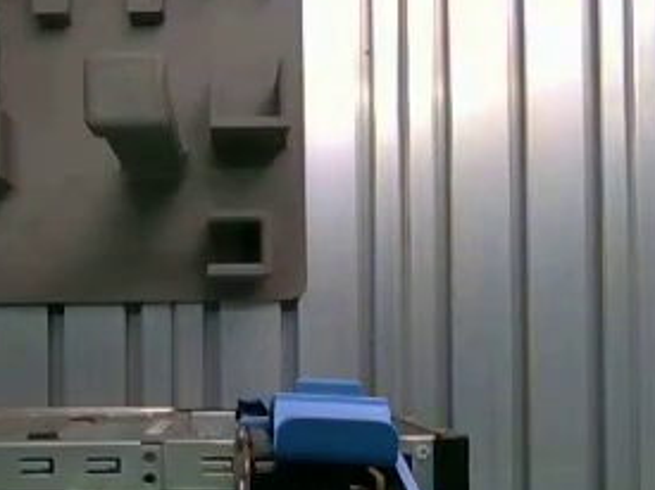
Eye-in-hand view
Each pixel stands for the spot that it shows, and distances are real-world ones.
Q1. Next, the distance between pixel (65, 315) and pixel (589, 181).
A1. 27.9cm

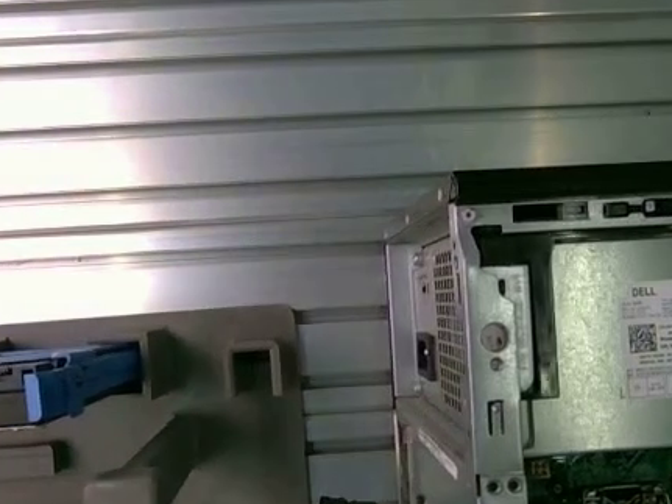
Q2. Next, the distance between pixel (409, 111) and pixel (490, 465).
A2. 24.5cm

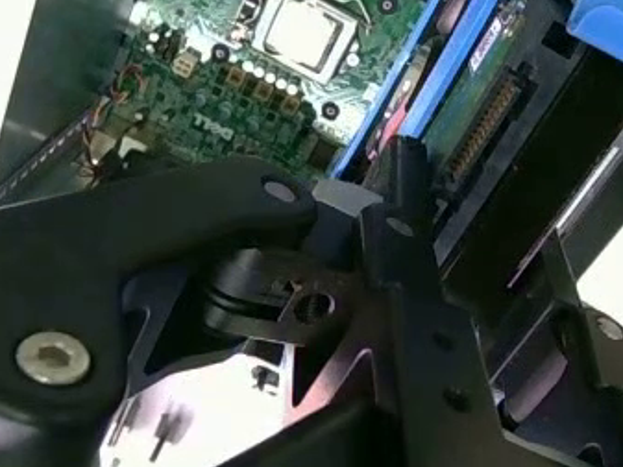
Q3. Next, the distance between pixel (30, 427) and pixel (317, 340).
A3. 5.1cm

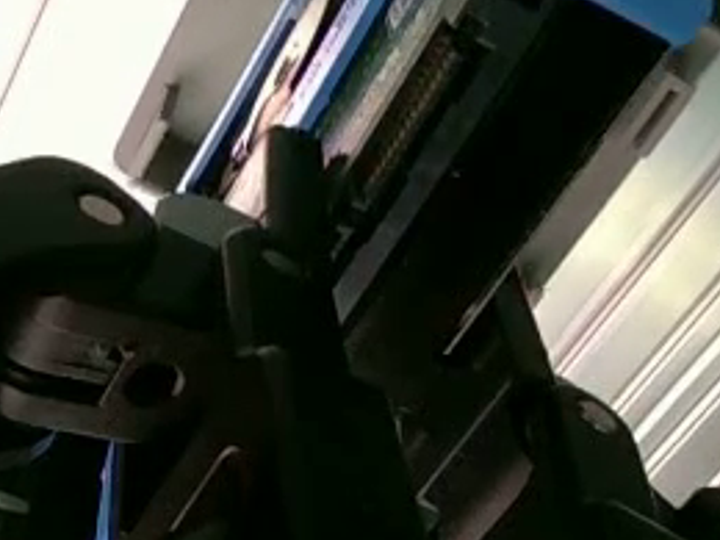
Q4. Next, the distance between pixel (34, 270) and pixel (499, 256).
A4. 6.0cm

